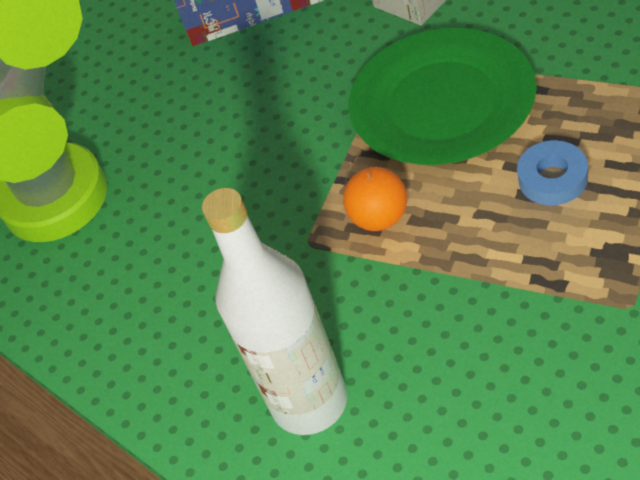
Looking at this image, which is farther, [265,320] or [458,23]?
[458,23]

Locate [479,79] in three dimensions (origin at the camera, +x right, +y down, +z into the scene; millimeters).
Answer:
(181, -182, 1249)

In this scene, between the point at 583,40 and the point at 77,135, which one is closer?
the point at 583,40

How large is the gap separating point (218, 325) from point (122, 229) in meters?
0.187

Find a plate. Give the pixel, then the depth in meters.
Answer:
(442,96), 1.245 meters

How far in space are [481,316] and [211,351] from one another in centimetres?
27.1

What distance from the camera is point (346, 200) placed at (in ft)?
3.699

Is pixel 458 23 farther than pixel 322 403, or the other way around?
pixel 458 23

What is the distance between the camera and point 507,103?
3.970 ft

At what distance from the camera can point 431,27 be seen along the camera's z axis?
1324mm

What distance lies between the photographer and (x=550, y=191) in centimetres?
111.4

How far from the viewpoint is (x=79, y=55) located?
1430 millimetres

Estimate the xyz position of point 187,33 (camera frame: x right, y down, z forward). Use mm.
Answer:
(-165, -258, 1375)

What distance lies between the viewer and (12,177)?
115.7 cm

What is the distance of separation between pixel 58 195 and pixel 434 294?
44.0 centimetres

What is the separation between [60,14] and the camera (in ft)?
3.520

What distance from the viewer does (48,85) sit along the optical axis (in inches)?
55.38

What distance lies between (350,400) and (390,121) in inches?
13.73
